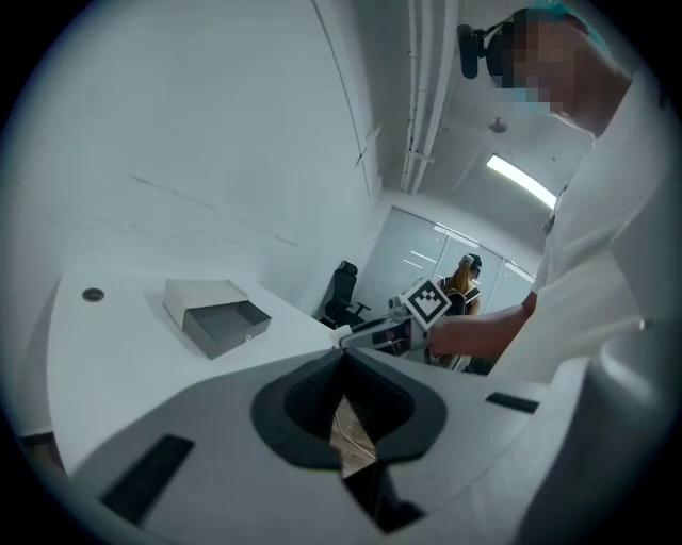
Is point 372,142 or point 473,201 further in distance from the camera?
point 473,201

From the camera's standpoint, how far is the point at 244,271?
2.456 ft

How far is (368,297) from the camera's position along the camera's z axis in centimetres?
241.7

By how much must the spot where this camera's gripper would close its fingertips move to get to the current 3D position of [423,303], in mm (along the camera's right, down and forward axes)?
(118, -2, 121)

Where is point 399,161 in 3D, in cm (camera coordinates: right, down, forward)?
(88.9, -172.5, 216.2)

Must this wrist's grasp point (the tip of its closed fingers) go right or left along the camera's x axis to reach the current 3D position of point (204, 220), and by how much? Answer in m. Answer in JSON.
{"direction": "left", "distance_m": 0.507}

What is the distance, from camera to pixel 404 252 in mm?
2335

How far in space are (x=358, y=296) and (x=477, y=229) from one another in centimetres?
219.2

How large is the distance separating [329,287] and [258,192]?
5.397 feet

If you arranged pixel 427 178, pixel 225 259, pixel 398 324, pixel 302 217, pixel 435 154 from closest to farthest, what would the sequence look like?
pixel 398 324 → pixel 225 259 → pixel 302 217 → pixel 435 154 → pixel 427 178

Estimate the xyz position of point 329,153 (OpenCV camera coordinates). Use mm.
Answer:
(-83, -769, 915)

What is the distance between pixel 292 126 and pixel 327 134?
12.11 inches

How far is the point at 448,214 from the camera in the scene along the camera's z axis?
218.0 centimetres

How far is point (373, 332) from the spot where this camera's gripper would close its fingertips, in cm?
14.5

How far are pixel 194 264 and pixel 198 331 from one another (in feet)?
1.21

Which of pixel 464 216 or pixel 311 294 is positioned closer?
pixel 311 294

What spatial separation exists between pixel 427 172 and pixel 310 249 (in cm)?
240.8

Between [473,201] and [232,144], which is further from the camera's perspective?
[473,201]

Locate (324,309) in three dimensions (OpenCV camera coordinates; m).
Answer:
(-0.261, 0.562, 2.291)

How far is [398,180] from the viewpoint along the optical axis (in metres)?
2.35

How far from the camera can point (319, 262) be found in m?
1.51

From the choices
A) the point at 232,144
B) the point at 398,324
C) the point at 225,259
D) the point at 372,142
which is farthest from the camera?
the point at 372,142

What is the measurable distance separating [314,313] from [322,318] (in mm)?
237

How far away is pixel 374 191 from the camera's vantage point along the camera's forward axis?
209.1cm

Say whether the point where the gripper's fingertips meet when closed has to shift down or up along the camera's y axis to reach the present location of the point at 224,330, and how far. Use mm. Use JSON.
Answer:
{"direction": "down", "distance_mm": 111}

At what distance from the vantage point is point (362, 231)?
239.3cm

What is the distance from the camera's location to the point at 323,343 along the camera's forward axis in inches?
22.27
